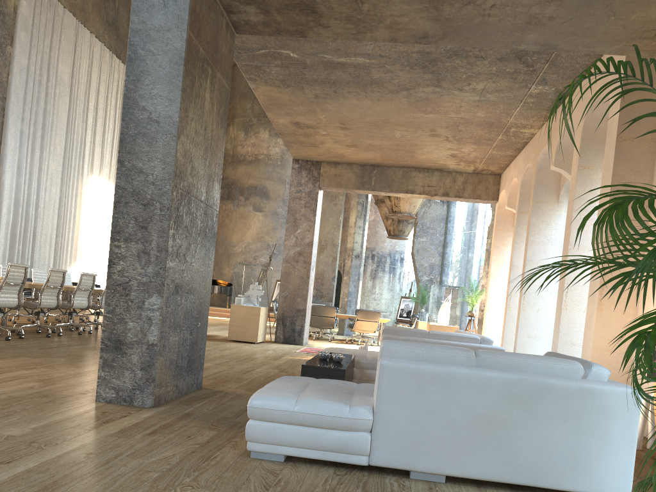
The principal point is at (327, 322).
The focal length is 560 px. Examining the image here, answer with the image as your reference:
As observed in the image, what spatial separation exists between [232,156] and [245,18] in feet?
72.1

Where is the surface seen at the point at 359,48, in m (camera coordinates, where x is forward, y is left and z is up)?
(6.45, -0.36, 3.14)

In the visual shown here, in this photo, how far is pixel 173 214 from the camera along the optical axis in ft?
13.6

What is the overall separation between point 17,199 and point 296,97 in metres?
10.4

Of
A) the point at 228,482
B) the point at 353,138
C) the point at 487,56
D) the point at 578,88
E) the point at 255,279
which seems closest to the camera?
the point at 228,482

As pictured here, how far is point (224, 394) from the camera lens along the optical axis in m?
4.98

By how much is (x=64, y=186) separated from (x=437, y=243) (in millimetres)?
11595

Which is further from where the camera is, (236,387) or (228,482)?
(236,387)

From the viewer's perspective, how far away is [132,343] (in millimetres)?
4130

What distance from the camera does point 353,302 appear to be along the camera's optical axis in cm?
1789

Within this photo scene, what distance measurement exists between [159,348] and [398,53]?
4.53m

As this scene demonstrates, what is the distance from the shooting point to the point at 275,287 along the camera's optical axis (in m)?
17.4

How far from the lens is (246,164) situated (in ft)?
83.7

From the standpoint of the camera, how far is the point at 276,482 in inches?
107

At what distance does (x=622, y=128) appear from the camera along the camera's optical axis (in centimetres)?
543

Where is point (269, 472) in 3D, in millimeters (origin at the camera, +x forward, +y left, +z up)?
(2869, 299, -766)

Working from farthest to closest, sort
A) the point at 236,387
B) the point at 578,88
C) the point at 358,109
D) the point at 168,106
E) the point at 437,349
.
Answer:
the point at 358,109 → the point at 578,88 → the point at 236,387 → the point at 168,106 → the point at 437,349

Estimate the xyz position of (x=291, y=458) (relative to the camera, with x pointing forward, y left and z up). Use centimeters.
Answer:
(317, 21, -77)

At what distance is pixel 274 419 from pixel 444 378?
94 centimetres

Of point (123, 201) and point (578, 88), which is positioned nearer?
point (123, 201)

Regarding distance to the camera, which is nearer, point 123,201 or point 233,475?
point 233,475

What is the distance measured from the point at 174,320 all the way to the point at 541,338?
6.07 m

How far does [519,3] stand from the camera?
4.19 meters
